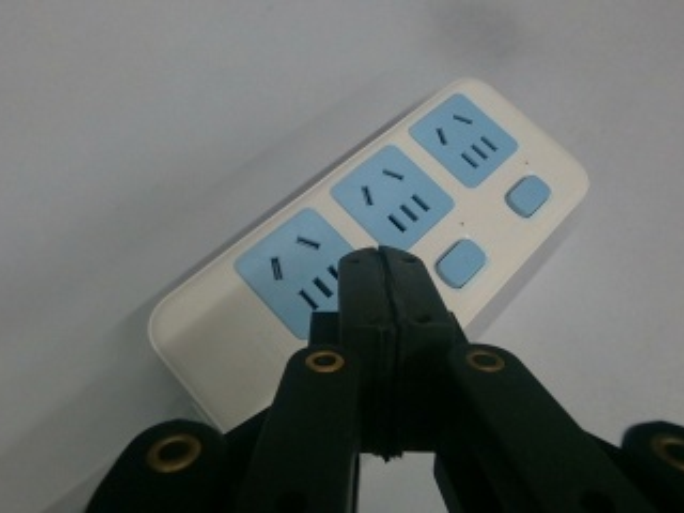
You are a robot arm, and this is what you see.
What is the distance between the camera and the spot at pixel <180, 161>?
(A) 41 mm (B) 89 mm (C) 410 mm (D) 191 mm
D
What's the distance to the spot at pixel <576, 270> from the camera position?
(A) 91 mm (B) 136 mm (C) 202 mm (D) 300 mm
C
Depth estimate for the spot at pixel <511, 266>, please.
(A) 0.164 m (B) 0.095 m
A
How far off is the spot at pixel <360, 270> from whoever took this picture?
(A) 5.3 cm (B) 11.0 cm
B
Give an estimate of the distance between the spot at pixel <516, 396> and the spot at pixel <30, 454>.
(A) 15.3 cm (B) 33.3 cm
A
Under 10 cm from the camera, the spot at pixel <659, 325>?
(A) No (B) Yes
A
